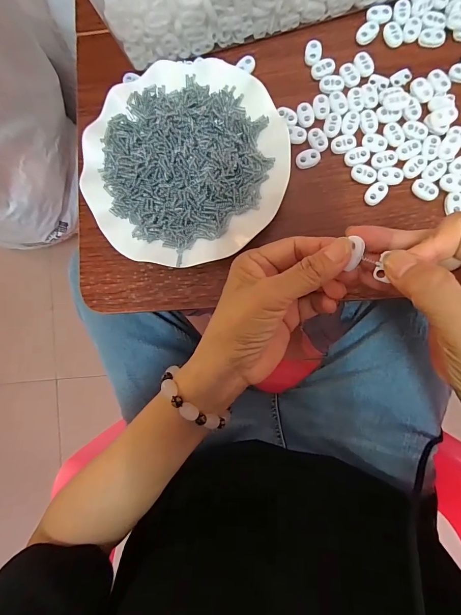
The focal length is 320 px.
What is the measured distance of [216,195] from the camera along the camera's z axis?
0.294 m

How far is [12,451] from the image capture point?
4.297 ft

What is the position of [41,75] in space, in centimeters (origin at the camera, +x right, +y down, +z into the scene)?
(-33.2, -40.7, 57.0)

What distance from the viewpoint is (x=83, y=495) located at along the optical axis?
0.811 feet

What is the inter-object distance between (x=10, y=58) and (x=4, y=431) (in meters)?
1.342

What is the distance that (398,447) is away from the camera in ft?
1.186

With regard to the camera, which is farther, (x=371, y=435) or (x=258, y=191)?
(x=371, y=435)

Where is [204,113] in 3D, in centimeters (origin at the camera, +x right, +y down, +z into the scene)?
(-2.4, -17.7, 29.6)

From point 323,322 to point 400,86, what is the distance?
38.9 cm

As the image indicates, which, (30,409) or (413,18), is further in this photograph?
(30,409)

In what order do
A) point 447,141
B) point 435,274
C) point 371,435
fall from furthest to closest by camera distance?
1. point 371,435
2. point 447,141
3. point 435,274

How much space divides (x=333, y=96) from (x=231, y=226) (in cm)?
15.5

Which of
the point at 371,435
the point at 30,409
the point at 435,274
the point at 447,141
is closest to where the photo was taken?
the point at 435,274

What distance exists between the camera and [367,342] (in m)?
0.383

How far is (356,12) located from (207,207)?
237mm

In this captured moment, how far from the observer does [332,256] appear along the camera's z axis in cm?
20.4

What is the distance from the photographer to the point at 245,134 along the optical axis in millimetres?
294

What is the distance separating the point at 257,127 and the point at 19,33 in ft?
1.567

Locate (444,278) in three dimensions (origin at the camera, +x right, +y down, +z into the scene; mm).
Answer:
(109, -15, 165)

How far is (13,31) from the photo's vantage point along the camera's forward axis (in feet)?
1.578

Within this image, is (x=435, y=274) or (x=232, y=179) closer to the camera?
(x=435, y=274)

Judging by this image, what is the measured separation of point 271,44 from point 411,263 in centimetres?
27.3

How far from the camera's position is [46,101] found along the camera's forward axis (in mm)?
590
